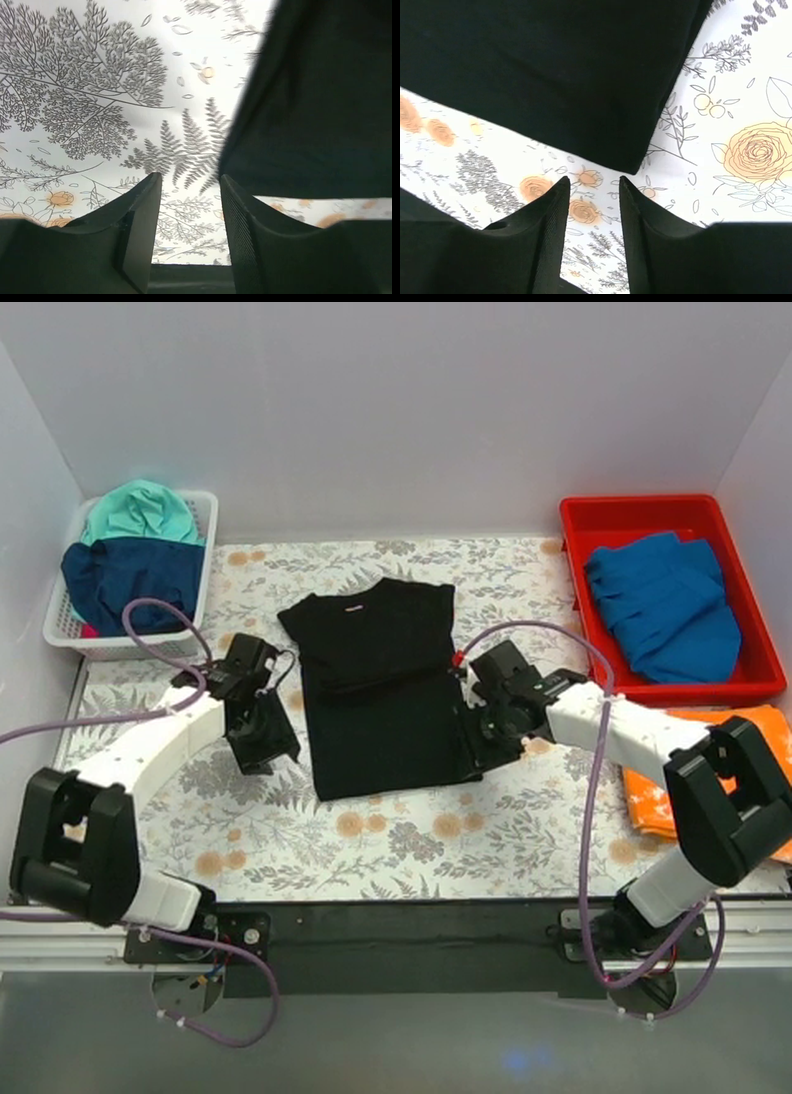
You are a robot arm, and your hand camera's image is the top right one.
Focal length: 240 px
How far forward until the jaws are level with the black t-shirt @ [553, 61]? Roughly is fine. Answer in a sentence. Looking down the gripper's axis, the fingertips are behind the black t-shirt @ [553, 61] by 0.06 m.
